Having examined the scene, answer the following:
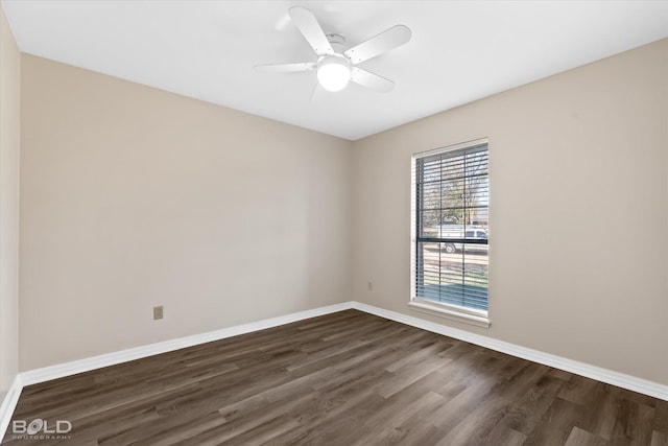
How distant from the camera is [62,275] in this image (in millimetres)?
2463

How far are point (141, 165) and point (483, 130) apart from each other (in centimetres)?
330

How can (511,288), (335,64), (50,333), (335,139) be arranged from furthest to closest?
(335,139)
(511,288)
(50,333)
(335,64)

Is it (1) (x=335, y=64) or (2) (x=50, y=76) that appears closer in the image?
(1) (x=335, y=64)

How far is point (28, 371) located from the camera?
2.33 meters

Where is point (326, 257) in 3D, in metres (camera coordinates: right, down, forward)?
(-0.11, 0.47, 4.30)

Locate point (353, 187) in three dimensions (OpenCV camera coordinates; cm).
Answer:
(29, -52, 461)

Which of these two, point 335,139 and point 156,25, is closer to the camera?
point 156,25

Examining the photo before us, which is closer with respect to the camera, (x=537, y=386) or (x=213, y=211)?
(x=537, y=386)

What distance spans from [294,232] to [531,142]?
268cm

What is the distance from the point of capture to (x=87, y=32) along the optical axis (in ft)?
6.97

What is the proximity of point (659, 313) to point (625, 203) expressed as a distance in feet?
2.62

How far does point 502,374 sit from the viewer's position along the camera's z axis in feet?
8.21

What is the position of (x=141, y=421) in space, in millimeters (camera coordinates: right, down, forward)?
(-1168, 1203, 1895)

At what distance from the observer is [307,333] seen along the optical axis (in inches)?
136

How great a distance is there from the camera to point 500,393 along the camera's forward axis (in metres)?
2.22

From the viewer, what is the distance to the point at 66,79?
2496mm

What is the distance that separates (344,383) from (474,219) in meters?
2.09

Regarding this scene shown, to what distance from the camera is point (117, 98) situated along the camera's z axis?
8.89 ft

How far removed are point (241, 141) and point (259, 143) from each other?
8.8 inches

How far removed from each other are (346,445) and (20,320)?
2.50 meters

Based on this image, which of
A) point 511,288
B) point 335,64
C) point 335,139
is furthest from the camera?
point 335,139

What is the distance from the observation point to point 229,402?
2105mm
